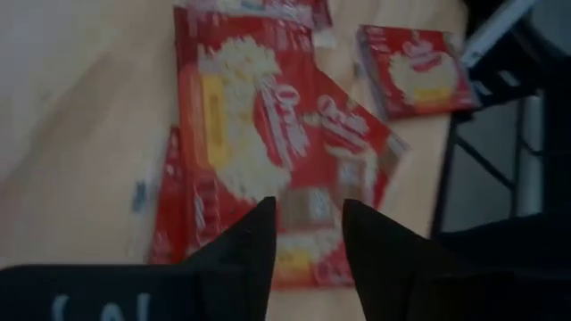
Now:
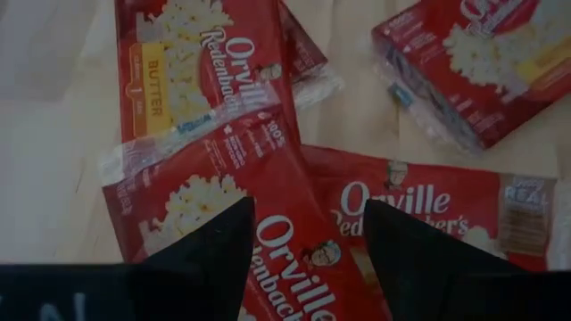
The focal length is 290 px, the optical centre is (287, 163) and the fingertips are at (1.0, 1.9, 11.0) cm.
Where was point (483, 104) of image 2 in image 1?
[394, 98]
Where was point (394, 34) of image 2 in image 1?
[371, 35]
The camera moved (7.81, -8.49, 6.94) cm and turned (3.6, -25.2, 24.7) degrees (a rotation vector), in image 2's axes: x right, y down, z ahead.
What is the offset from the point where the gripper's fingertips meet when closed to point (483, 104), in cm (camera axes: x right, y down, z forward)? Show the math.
In image 1: (394, 98)
Lens distortion: small
Corrected for the turn = (394, 98) rotated by (-3.6, 25.2, -24.7) degrees = (521, 20)
Parallax in y = 20 − 104 = -84 px
Pixels from centre = 20 − 163 = -143 px
Depth = (focal length × move down − pixels from centre × move ahead) ÷ parallax = (290 × (-8.49) − (-143) × 6.94) ÷ (-84) = (-2462.1 − (-992.42)) ÷ (-84) = -1469.68 ÷ (-84) = 17.5 cm
Right of the camera ≈ 12.0 cm
Down from the camera ≈ -3.6 cm
Offset = (right, down, depth) − fingertips = (12.0, -3.6, 17.5) − (1.0, 1.9, 11.0) = (11.0, -5.5, 6.5) cm
If I closed now, would that point be between the fingertips? no
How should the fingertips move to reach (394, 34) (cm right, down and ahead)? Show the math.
In image 1: (371, 35)
Lens distortion: small
Corrected for the turn = (371, 35) rotated by (-3.6, 25.2, -24.7) degrees = (453, -25)
Parallax in x = 453 − 394 = 59 px
Pixels from centre = 453 − 287 = 166 px
Depth = (focal length × move right − pixels from centre × move ahead) ÷ parallax = (290 × 7.81 − 166 × 6.94) ÷ 59 = (2264.9 − 1152.04) ÷ 59 = 1112.86 ÷ 59 = 18.9 cm
Right of the camera ≈ 7.0 cm
Down from the camera ≈ -8.5 cm
Offset = (right, down, depth) − fingertips = (7.0, -8.5, 18.9) − (1.0, 1.9, 11.0) = (6.0, -10.4, 7.9) cm
If I closed now, would that point be between the fingertips? no
